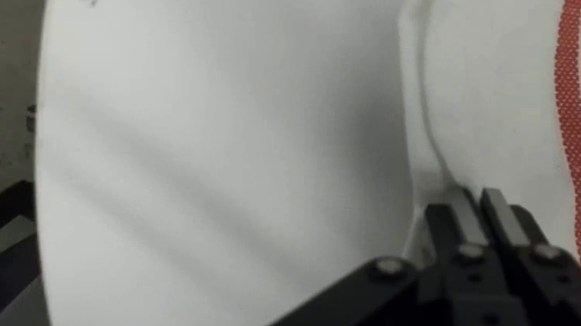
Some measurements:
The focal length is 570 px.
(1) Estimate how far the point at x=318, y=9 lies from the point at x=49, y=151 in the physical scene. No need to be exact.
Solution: About 13 centimetres.
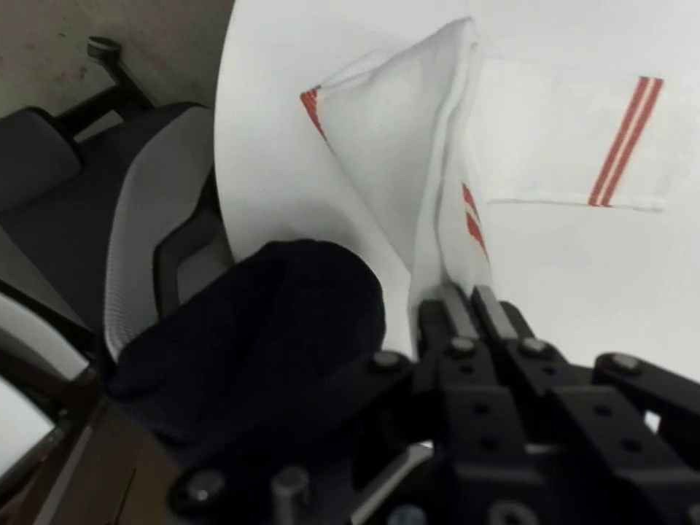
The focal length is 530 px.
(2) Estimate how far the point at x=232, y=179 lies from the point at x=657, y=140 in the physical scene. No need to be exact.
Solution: About 45 centimetres.
